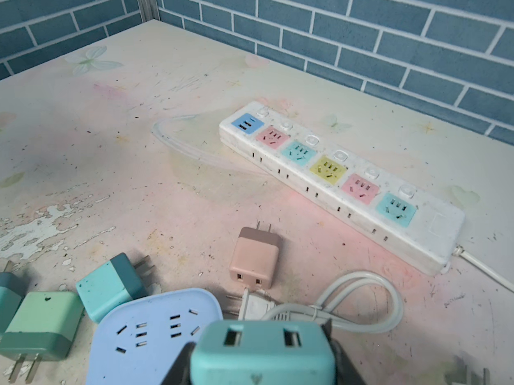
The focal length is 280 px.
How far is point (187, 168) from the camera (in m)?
0.374
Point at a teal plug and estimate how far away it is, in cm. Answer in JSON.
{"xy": [263, 366], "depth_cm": 7.2}
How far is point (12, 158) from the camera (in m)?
0.374
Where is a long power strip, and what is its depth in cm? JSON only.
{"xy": [405, 219], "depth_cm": 28.9}
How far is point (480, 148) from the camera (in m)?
0.421
